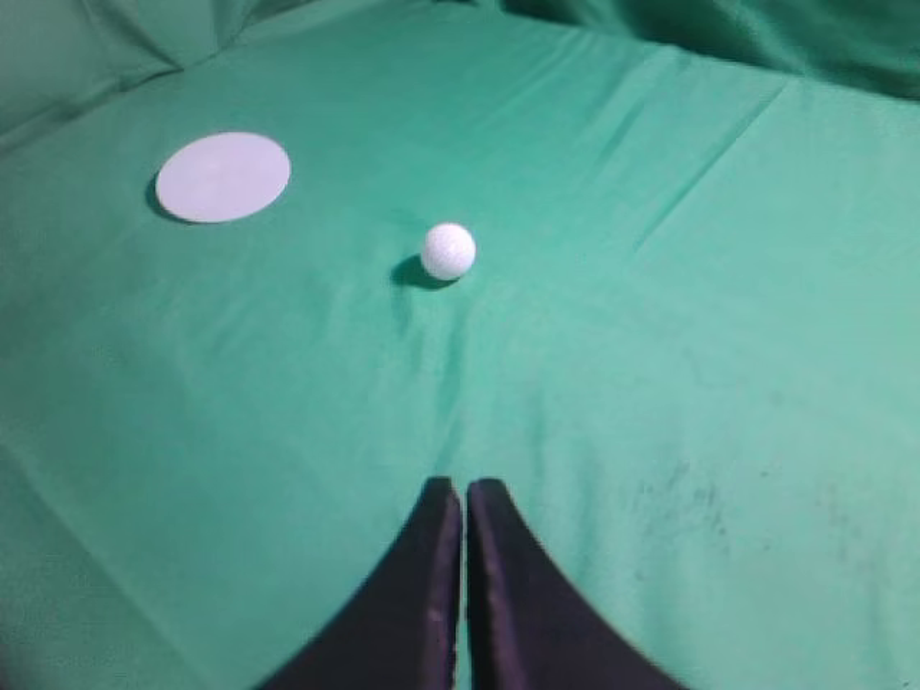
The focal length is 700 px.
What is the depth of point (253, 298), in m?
0.543
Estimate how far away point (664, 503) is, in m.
0.386
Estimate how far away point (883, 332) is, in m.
0.448
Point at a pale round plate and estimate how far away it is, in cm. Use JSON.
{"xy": [222, 178], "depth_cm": 65.4}
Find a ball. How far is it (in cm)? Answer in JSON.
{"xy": [449, 252], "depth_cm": 50.5}
